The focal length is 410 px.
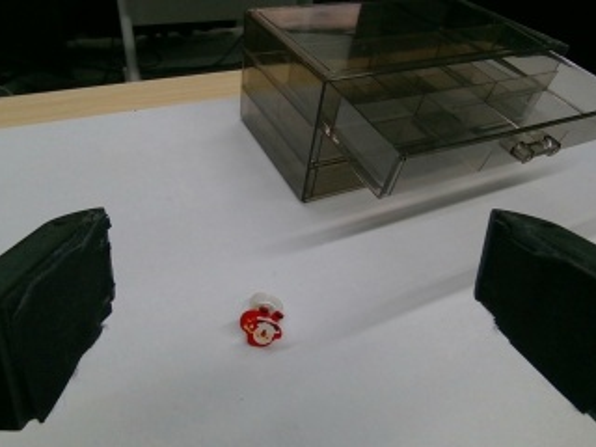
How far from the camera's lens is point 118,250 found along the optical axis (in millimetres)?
264

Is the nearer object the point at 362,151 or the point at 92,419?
the point at 92,419

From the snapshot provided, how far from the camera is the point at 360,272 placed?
281mm

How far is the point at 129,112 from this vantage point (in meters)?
0.382

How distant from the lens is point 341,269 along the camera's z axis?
282 millimetres

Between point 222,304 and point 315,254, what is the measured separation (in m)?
0.077

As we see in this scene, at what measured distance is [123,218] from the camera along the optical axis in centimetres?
28.4

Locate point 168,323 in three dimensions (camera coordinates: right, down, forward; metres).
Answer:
(-0.076, 0.059, 0.232)

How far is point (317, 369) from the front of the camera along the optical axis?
0.745 feet

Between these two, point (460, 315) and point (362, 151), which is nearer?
point (362, 151)

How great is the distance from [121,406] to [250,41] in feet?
0.935

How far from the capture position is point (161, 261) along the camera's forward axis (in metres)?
0.263

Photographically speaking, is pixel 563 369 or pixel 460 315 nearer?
pixel 563 369

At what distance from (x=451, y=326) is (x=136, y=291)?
19.9 centimetres

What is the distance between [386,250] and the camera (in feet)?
0.985

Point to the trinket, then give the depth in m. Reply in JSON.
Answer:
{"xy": [261, 326], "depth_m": 0.226}

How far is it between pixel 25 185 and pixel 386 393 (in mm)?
293

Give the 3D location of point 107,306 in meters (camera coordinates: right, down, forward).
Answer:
(-0.042, 0.018, 0.085)
